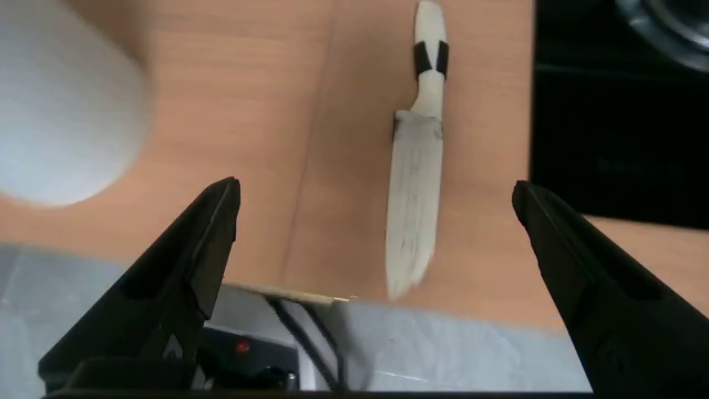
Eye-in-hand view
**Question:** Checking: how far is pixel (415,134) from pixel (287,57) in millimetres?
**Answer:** 162 millimeters

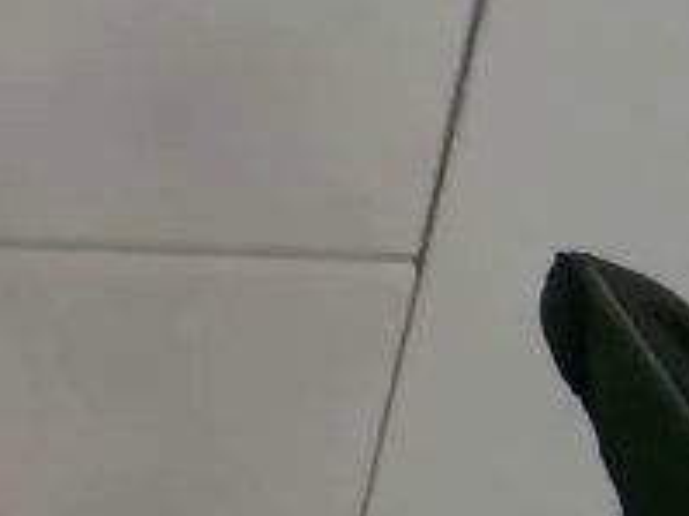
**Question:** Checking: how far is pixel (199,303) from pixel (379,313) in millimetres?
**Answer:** 60 millimeters

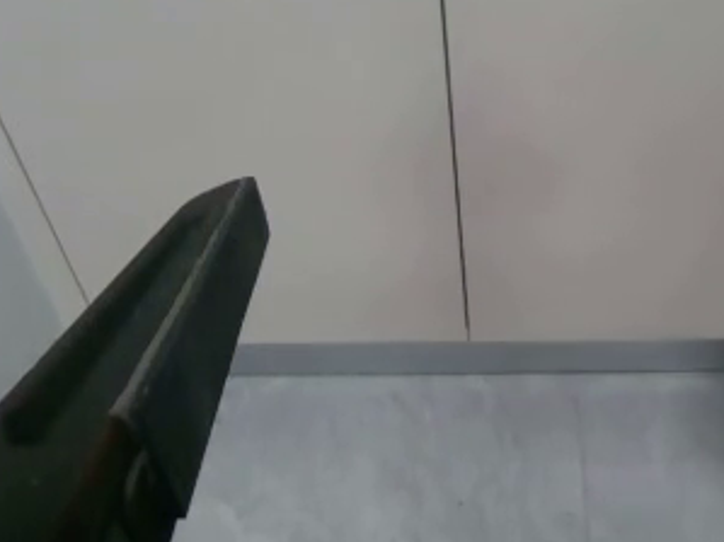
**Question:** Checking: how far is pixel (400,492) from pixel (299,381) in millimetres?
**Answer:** 198 millimeters

